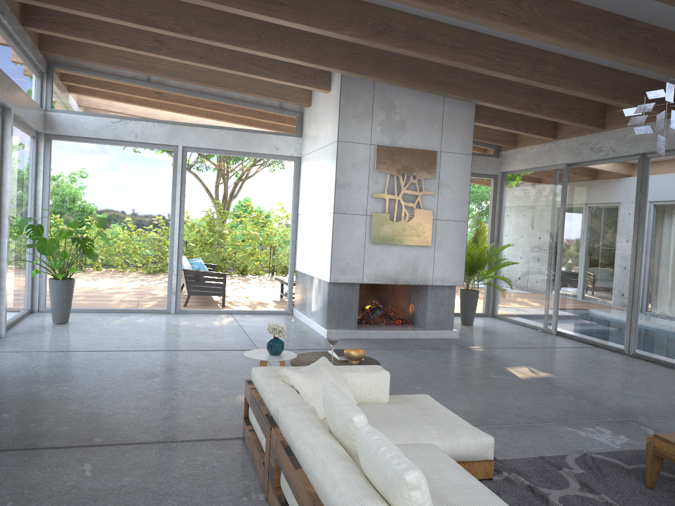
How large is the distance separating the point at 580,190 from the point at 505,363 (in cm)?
353

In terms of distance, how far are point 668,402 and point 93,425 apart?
5176 millimetres

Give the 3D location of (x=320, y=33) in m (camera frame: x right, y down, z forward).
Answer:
(-0.17, -2.26, 6.01)

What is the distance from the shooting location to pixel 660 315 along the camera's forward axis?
7532 millimetres

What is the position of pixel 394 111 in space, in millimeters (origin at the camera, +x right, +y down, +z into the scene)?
(788, -1953, 8074)

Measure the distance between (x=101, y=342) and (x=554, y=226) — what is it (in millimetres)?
6972

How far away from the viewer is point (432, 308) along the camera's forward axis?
28.1ft

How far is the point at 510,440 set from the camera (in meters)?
4.35

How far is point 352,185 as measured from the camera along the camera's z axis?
7.96 m

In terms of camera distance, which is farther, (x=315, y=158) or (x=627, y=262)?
(x=315, y=158)

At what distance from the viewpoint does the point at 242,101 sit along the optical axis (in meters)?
9.53

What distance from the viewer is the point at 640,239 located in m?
7.89

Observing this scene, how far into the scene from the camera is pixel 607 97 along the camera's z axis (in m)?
6.95

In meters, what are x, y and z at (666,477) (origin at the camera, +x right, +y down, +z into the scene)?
(2.13, 1.45, 3.78)

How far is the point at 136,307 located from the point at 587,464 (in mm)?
7265

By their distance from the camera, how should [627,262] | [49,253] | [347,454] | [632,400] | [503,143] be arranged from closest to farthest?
[347,454]
[632,400]
[49,253]
[627,262]
[503,143]

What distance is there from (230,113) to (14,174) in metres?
3.38

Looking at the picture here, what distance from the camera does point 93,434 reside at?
13.1ft

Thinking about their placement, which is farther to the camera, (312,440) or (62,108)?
(62,108)

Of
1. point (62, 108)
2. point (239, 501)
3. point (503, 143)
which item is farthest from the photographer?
point (503, 143)

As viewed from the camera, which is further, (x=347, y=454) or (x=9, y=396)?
(x=9, y=396)

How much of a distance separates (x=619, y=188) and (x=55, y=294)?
7.94m

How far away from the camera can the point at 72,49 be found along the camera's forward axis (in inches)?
326
